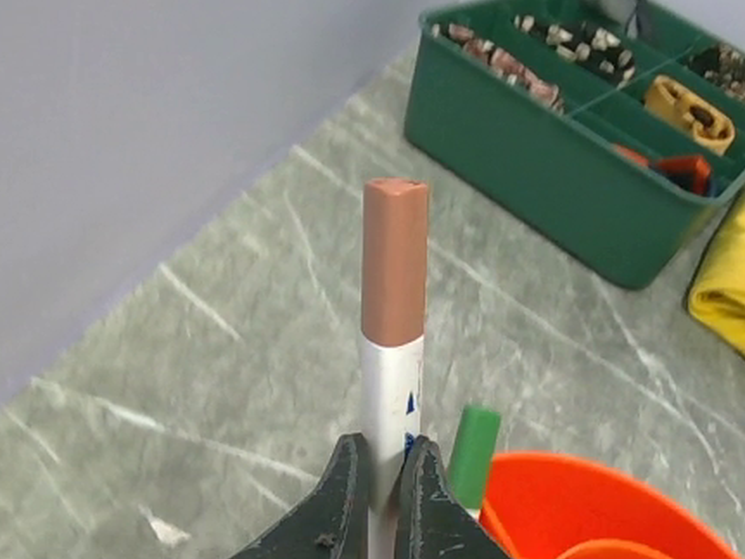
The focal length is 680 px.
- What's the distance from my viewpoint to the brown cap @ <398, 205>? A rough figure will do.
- About 12 cm
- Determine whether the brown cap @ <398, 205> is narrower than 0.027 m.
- Yes
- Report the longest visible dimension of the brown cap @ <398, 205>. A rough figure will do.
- About 3 cm
